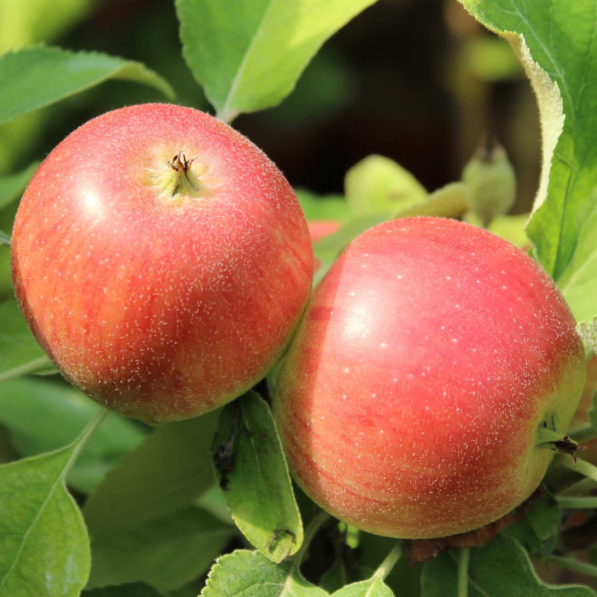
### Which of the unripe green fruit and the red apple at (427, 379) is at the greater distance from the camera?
the unripe green fruit

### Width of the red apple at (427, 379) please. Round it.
7 cm

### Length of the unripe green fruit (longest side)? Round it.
3 cm

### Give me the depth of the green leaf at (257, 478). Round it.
29 cm

